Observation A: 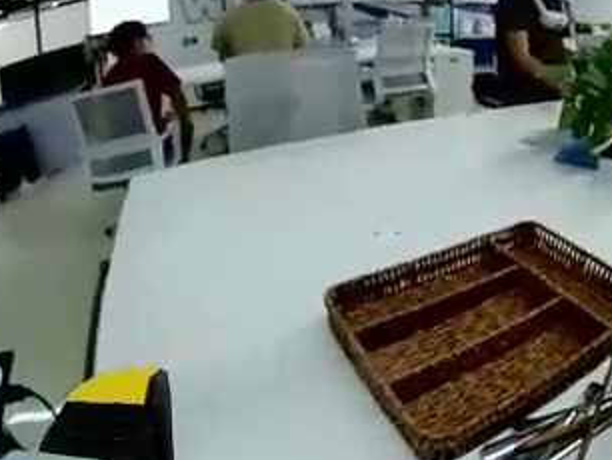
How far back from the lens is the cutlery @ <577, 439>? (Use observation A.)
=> 32.4 centimeters
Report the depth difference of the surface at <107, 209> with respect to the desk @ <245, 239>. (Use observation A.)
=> 223.2 centimeters
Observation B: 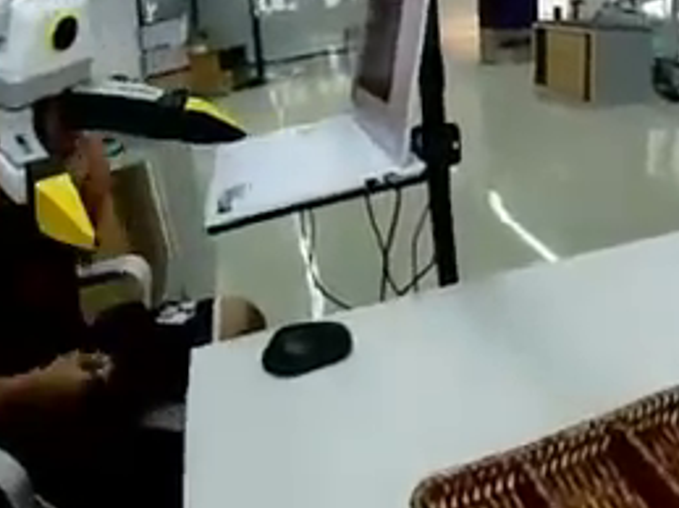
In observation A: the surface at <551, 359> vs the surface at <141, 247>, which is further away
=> the surface at <141, 247>
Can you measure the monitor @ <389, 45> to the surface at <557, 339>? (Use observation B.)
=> 44.5 centimeters
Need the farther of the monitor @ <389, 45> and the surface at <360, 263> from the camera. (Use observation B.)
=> the surface at <360, 263>
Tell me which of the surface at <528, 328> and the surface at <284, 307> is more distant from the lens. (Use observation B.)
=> the surface at <284, 307>
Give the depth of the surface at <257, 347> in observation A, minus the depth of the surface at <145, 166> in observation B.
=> -137.0 centimeters
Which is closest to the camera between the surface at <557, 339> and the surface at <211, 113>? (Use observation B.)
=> the surface at <211, 113>
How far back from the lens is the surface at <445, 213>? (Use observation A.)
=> 76.0 centimeters
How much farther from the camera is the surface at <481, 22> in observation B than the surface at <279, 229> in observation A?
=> 510.6 centimeters
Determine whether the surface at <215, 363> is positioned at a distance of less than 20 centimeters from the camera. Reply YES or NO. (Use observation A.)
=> NO
